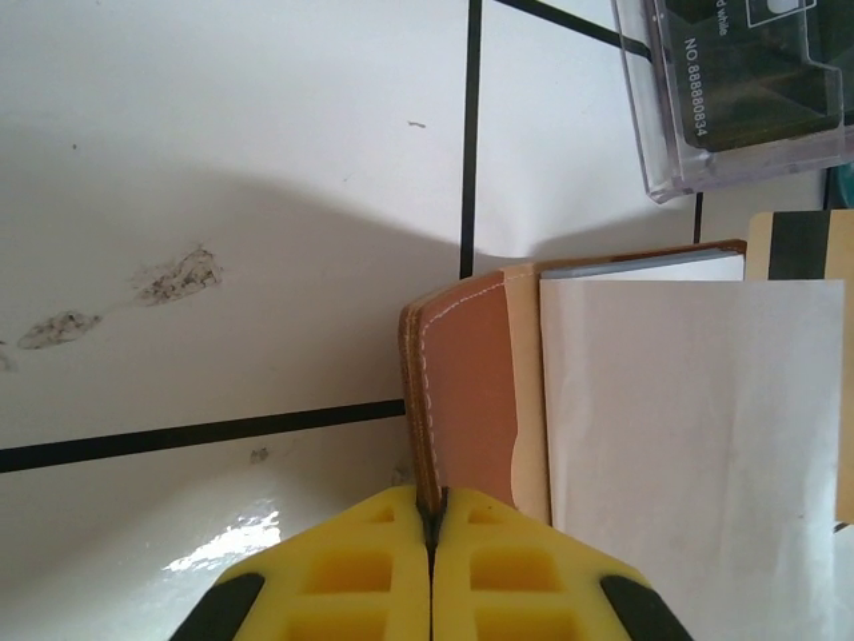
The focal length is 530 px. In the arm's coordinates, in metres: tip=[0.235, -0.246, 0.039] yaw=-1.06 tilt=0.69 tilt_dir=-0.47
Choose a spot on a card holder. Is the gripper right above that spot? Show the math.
Card holder: pixel (461, 381)
Spot straight below the gripper: (353, 463)
Gap right in the picture ≈ 0.021 m
Gap up in the picture ≈ 0.018 m
Picture right, in the arm's axes = (cos(yaw), sin(yaw)) = (cos(-1.06), sin(-1.06)) = (0.489, -0.872)
Picture up, in the arm's axes = (-sin(yaw), cos(yaw)) = (0.872, 0.489)
Move = gap right × picture right + gap up × picture up = 0.021 × (0.489, -0.872) + 0.018 × (0.872, 0.489) = (0.026, -0.010) m
Goal = tip + move = (0.235, -0.246) + (0.026, -0.010) = (0.261, -0.256) m
Length of the move = √(0.026² + (-0.010)²) = 0.028 m
Lined up (within 0.02 m)? 0.028 ≥ 0.02, so no
